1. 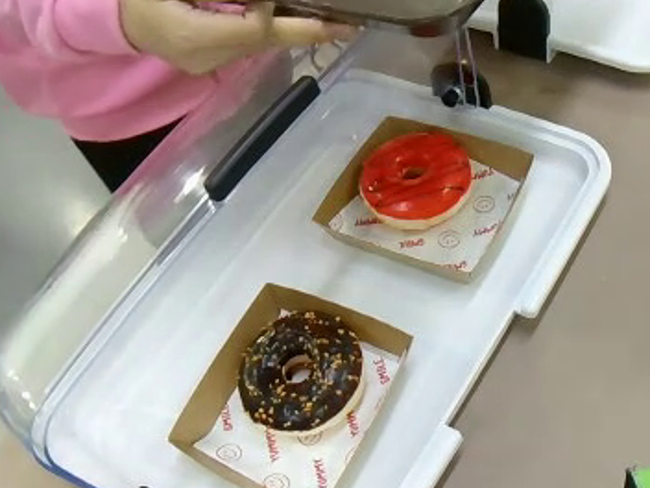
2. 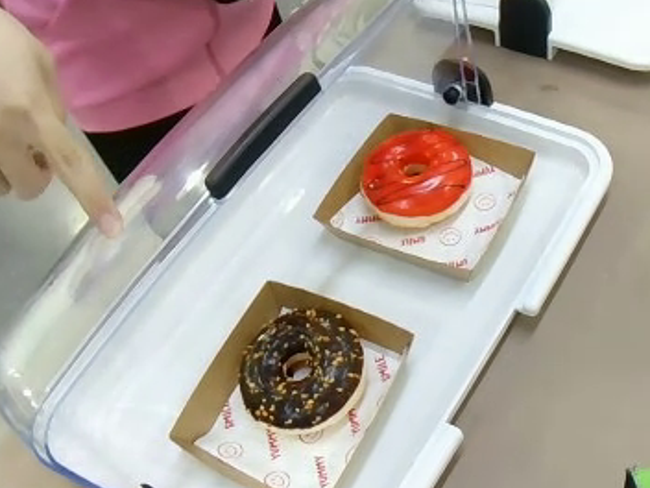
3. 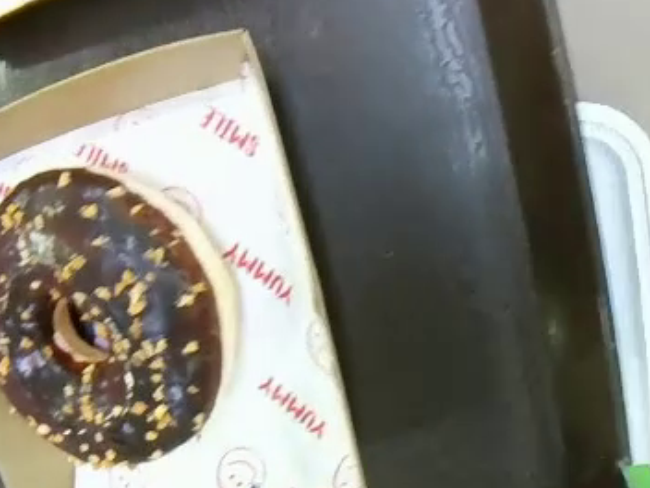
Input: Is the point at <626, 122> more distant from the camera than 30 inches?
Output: Nope.
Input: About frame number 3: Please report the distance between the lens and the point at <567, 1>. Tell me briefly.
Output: Depth: 13.8 inches.
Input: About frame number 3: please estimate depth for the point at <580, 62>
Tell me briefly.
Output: That's 14.0 inches.
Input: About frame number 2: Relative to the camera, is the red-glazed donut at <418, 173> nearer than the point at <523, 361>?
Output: Nope.
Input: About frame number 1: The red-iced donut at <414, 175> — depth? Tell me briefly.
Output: Close to 21.4 inches.
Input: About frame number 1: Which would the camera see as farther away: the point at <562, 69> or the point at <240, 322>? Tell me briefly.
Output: The more distant is the point at <562, 69>.
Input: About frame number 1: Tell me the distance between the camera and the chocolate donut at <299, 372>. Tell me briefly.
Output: I'd estimate 18.2 inches.
